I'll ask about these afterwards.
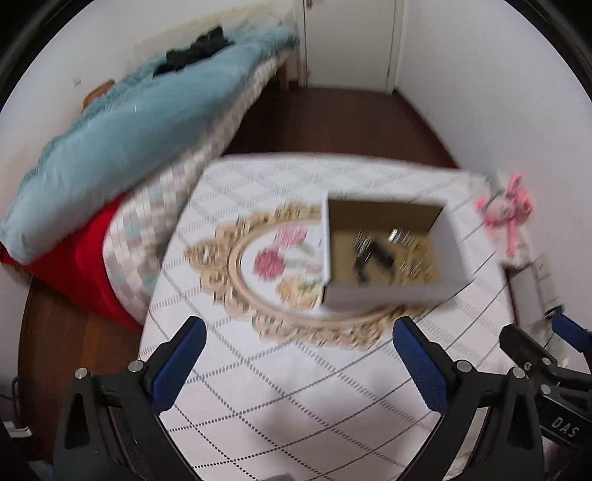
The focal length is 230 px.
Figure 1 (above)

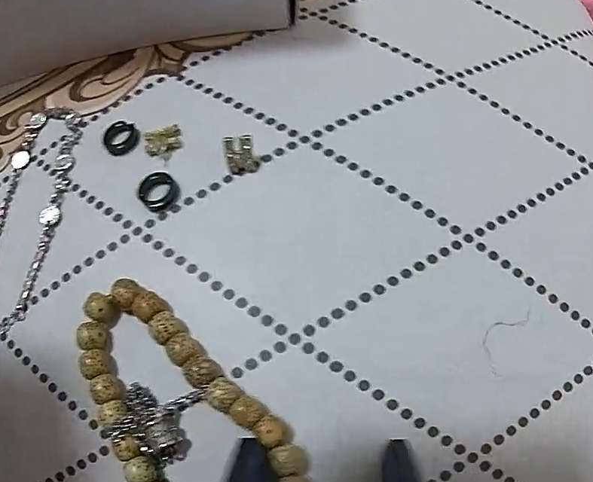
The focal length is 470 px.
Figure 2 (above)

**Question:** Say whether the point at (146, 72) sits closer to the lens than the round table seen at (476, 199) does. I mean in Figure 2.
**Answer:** Nope

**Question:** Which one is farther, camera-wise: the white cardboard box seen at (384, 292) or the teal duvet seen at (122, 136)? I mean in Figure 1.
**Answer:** The teal duvet

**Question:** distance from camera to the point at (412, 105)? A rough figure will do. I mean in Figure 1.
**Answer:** 56 in

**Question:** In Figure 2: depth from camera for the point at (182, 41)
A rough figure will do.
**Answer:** 7 in

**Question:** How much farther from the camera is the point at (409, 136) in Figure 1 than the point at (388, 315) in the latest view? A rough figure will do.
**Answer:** 44 in

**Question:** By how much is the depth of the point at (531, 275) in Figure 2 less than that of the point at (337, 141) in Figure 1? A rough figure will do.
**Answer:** 42 in

